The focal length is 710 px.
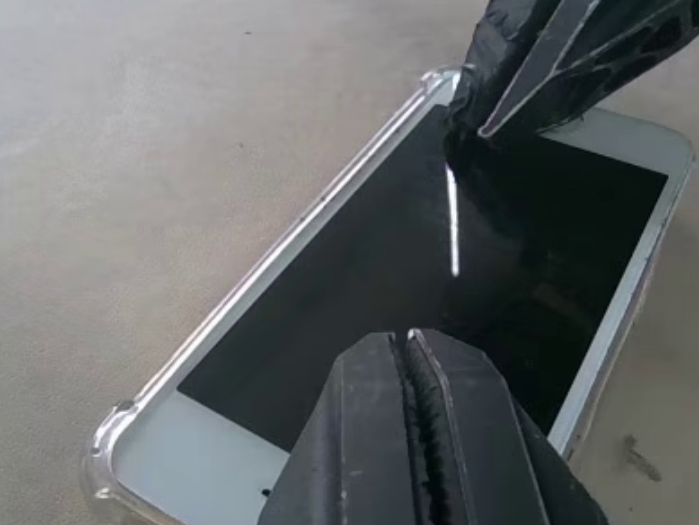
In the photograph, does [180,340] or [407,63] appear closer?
[180,340]

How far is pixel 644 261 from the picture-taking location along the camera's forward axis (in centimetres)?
12.3

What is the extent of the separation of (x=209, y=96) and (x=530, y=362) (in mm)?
95

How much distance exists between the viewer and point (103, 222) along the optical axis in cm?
13.6

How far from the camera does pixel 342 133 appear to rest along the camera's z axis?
0.156 meters

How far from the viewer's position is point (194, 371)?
10.5 cm

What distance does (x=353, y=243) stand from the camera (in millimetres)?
126

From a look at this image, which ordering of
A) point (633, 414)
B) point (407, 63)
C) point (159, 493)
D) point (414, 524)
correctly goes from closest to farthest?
point (414, 524) < point (159, 493) < point (633, 414) < point (407, 63)

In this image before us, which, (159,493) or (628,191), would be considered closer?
(159,493)

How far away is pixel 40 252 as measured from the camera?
0.129 metres

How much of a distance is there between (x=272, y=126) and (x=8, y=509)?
93 millimetres

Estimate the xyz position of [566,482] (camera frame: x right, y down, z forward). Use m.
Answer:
(0.020, 0.020, 0.064)

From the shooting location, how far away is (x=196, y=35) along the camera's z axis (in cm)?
17.6

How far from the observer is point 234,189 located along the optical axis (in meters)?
0.144

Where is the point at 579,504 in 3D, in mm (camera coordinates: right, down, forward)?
(21, 22, 62)

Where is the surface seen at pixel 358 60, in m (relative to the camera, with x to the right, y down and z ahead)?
(0.002, -0.048, 0.174)

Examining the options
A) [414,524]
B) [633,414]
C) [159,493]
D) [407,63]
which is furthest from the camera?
[407,63]

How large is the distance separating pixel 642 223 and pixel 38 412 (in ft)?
0.350

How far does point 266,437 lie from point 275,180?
0.213 ft

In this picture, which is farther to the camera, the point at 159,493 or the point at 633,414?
the point at 633,414

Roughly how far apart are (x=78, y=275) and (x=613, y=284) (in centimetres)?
9.4

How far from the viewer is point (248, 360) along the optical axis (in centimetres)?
10.9
